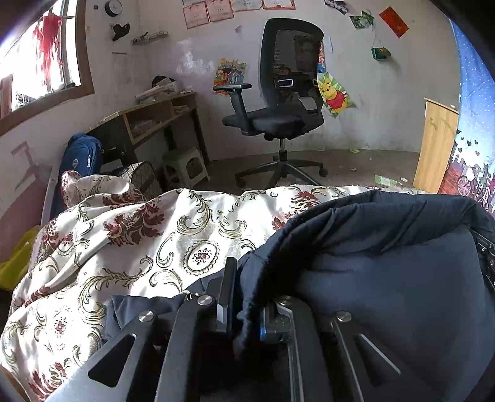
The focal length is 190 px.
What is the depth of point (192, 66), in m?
1.244
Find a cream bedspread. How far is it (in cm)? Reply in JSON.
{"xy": [139, 247], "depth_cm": 33.4}
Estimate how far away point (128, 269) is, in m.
0.290
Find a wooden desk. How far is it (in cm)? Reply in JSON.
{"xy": [148, 117], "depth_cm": 80.6}
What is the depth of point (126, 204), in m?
0.438
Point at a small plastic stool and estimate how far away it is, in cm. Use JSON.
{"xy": [185, 167], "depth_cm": 130.5}
